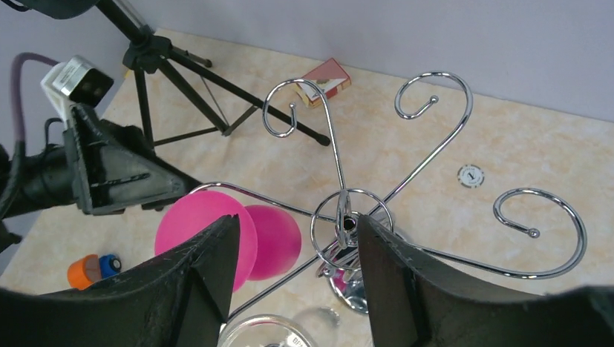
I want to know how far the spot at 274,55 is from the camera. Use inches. About 27.8in from the camera.
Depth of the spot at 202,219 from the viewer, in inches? Around 8.8in.
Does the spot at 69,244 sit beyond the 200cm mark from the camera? no
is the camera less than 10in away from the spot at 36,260 no
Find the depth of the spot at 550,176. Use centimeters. The spot at 550,176 sits about 49.8cm away.
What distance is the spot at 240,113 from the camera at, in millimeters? That's 673mm.
